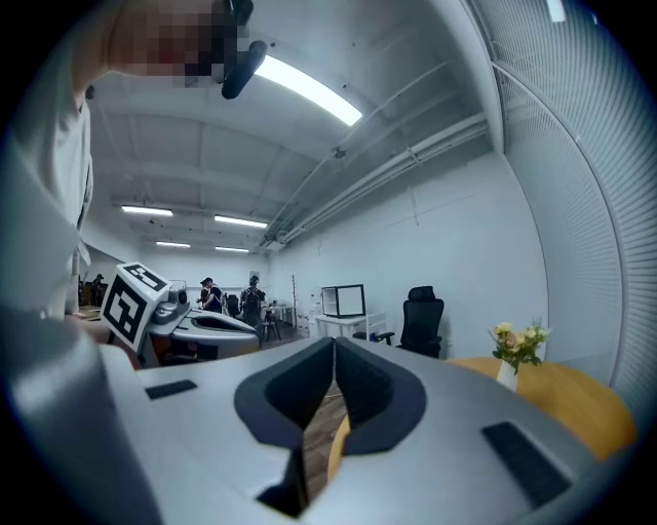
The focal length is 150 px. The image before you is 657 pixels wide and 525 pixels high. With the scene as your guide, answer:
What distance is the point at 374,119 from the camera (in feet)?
6.03

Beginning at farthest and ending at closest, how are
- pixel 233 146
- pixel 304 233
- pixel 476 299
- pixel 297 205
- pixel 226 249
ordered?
pixel 226 249, pixel 304 233, pixel 297 205, pixel 233 146, pixel 476 299

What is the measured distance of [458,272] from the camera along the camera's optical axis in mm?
1581

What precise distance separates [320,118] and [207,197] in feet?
11.01

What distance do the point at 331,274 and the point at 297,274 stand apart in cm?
167.5

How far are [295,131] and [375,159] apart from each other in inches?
58.74

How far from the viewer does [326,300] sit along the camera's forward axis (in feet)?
8.16

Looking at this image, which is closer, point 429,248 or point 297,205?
point 429,248

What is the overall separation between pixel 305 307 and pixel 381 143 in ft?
13.81

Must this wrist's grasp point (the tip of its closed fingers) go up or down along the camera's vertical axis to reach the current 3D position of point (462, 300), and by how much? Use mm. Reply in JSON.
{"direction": "down", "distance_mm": 428}

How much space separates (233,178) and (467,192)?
13.929ft

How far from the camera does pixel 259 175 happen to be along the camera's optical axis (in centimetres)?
294.3

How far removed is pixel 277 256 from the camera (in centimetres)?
604.2

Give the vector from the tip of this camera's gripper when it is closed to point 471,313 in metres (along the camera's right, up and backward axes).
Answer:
(1.606, -0.561, -1.297)

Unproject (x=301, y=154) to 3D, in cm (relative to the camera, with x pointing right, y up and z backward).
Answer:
(-64.3, 206.2, -260.9)

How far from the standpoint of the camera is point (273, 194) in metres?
3.59

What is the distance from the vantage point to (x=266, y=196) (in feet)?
11.88

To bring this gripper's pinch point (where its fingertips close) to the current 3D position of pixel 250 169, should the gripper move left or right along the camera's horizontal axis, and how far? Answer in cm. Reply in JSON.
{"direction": "left", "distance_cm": 173.9}

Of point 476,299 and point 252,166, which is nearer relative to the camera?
point 476,299

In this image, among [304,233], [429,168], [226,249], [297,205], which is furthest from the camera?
[226,249]

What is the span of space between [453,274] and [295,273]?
13.916ft

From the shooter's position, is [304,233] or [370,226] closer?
[370,226]

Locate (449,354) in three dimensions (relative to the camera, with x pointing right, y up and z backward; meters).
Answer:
(1.477, -1.209, -1.544)

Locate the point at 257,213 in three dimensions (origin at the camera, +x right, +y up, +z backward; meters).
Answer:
(-2.346, 1.429, -4.295)

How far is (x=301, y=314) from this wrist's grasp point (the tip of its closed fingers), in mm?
4609

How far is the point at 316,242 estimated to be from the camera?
13.182 feet

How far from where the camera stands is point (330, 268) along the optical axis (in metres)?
3.50
